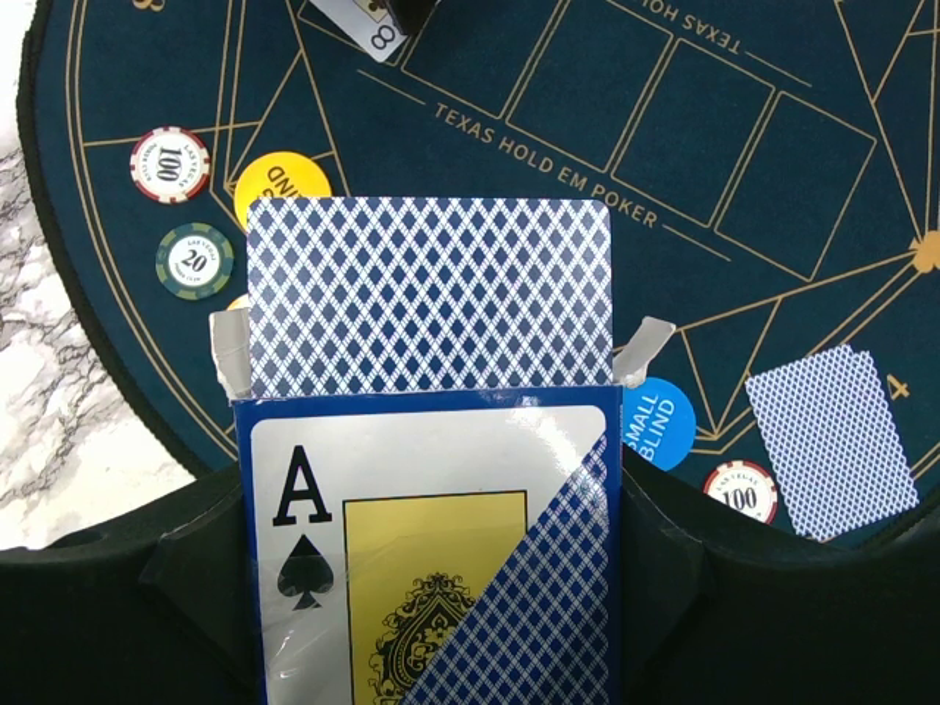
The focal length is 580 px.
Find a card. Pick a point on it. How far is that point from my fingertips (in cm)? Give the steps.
Where the fingertips would meet: at (448, 432), depth ~ 14.9 cm
Card: at (392, 510), depth ~ 9.6 cm
Ahead = object depth - fingertip depth = 9.6 - 14.9 = -5.3 cm
Right of the fingertips ~ -0.7 cm
Down from the fingertips ~ 0.6 cm
Distance = sqrt(ahead**2 + right**2 + down**2) = sqrt((-5.3)**2 + (-0.7)**2 + 0.6**2) = 5.4 cm
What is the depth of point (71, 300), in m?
0.30
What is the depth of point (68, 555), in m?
0.06
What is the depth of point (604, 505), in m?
0.10
